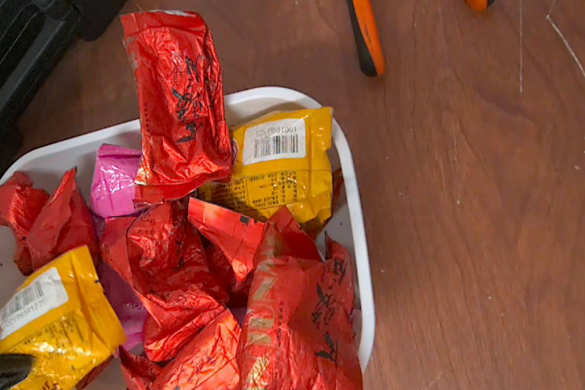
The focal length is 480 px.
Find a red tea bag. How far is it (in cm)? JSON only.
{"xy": [185, 135], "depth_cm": 26.0}
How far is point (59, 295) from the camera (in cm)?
24.9
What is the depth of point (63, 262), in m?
0.25
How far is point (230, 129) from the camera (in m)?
0.27
